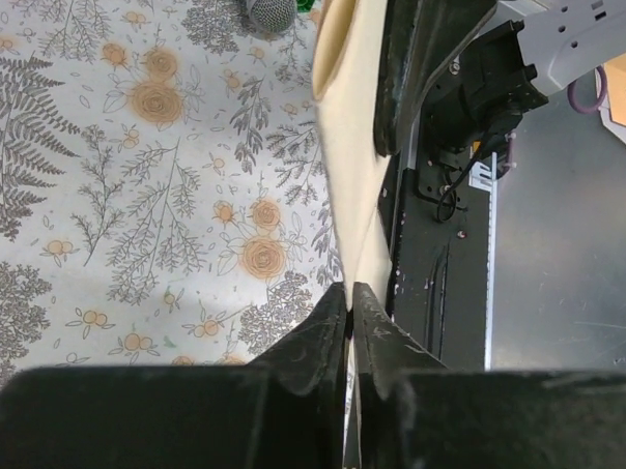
Quick one: depth of the point at column 602, row 61? Use centimeters. Number only.
36

How far does the camera sit from the point at column 572, row 324? Use centimeters. Number only.
53

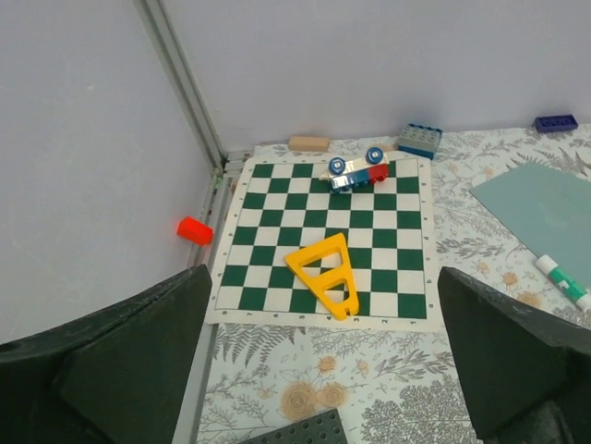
Quick one: depth of the point at column 513, row 74? Use centimeters. Number only.
63

How far does the camera sit from the point at column 335, row 417? Use centimeters. Number only.
44

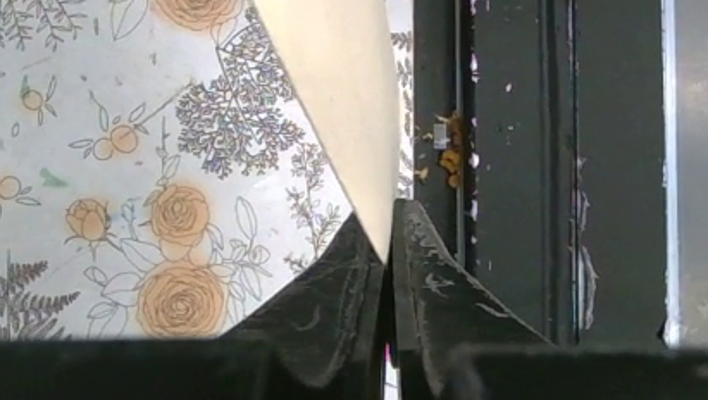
Quick one: depth of the point at column 205, row 73? Use centimeters. Number only.
35

How far does the camera sit from the point at column 664, row 142? Use centimeters. Number only.
41

